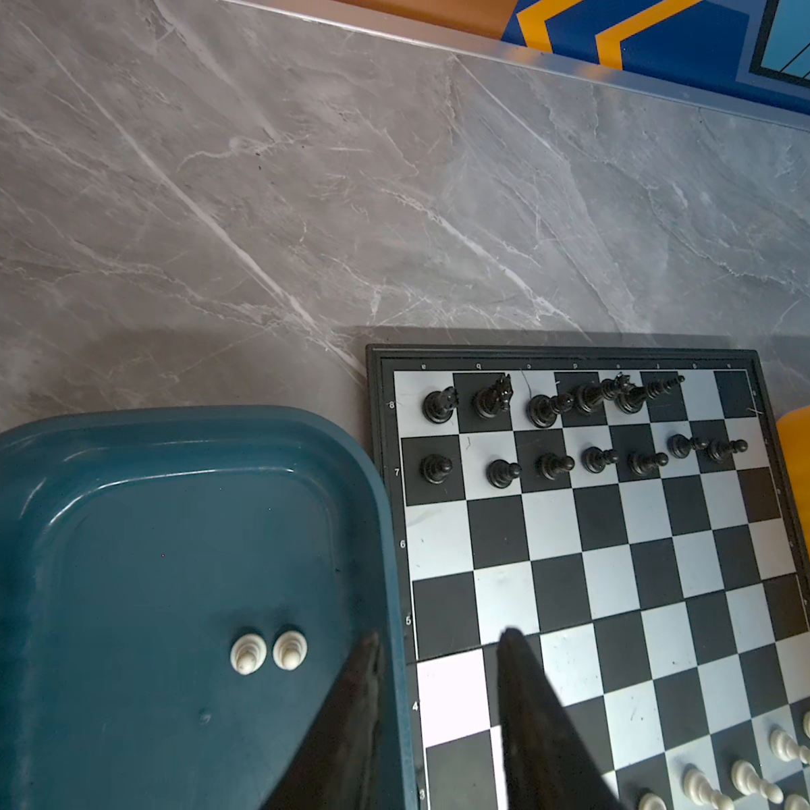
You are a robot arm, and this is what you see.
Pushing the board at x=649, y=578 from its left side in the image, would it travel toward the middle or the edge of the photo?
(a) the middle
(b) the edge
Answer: b
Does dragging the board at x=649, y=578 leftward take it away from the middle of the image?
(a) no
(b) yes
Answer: a
